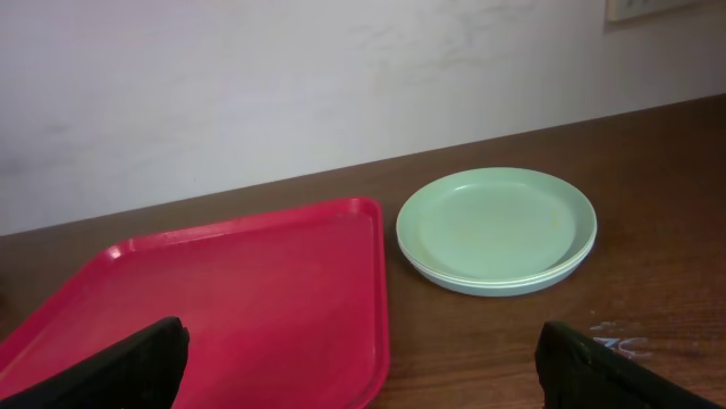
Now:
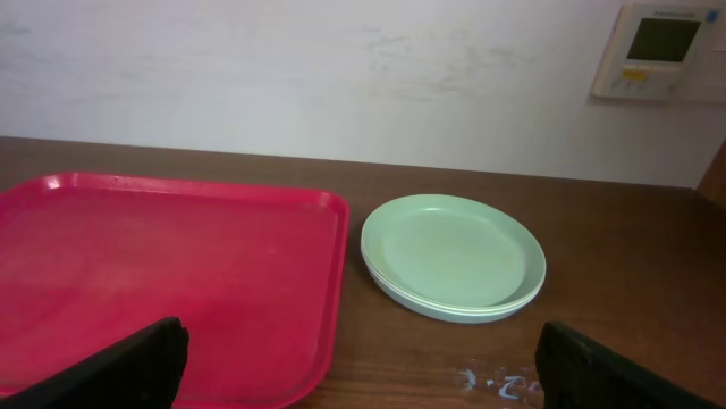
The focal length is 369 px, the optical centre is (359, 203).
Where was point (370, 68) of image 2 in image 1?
[368, 66]
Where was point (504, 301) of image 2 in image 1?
[559, 262]
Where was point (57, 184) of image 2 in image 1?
[118, 253]
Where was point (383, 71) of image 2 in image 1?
[382, 64]
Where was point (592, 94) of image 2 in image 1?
[608, 21]
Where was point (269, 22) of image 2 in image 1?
[262, 52]
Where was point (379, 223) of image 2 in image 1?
[412, 215]
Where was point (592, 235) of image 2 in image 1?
[644, 170]
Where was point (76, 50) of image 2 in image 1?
[106, 130]
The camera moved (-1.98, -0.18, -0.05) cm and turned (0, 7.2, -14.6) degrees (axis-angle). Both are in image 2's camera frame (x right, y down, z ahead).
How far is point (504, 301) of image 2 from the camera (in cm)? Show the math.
In image 1: (559, 262)
Lens distortion: small
Corrected for the turn = (559, 262) rotated by (0, -7.2, 14.6) degrees = (483, 299)
Parallax in x = 483 - 504 = -21 px
Pixels from centre = 483 - 359 = 124 px
Depth = (focal length * move right - pixels from centre * move ahead) / parallax = (369 * (-1.98) - 124 * (-0.05)) / (-21) = (-730.62 - (-6.2)) / (-21) = -724.42 / (-21) = 34.5 cm
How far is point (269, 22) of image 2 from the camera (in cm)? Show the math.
In image 1: (262, 52)
Lens distortion: small
Corrected for the turn = (262, 52) rotated by (0, -7.2, 14.6) degrees = (255, 20)
Parallax in x = 255 - 269 = -14 px
Pixels from centre = 255 - 359 = -104 px
Depth = (focal length * move right - pixels from centre * move ahead) / parallax = (369 * (-1.98) - (-104) * (-0.05)) / (-14) = (-730.62 - 5.2) / (-14) = -735.82 / (-14) = 52.6 cm
